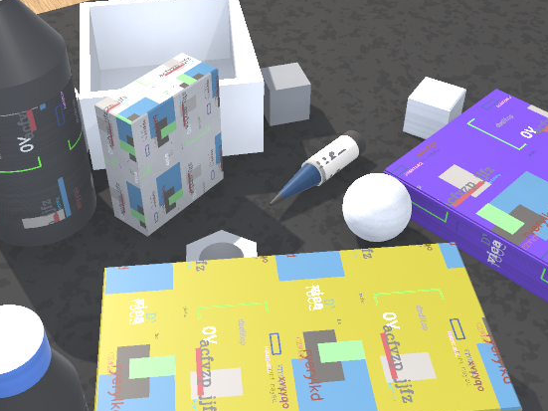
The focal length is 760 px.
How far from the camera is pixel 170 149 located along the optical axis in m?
0.43

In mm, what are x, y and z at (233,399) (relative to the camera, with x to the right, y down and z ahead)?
(-16, 77, 298)

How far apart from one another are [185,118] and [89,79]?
0.09 m

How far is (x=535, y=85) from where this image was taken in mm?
573

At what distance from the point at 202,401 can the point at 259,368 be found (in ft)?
0.09

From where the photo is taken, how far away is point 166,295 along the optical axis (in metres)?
0.34

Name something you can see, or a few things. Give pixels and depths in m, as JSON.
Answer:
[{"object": "marker", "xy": [323, 164], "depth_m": 0.475}, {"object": "ball", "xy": [377, 207], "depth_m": 0.421}, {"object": "block", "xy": [433, 107], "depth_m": 0.502}]

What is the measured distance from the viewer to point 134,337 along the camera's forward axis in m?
0.32

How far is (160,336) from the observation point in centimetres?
32.1

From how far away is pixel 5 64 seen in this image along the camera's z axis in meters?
0.37

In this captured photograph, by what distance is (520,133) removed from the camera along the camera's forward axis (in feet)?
1.60

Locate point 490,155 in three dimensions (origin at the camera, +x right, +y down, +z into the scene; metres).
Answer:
(0.134, -0.031, 0.470)

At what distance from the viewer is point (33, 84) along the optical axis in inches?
14.84
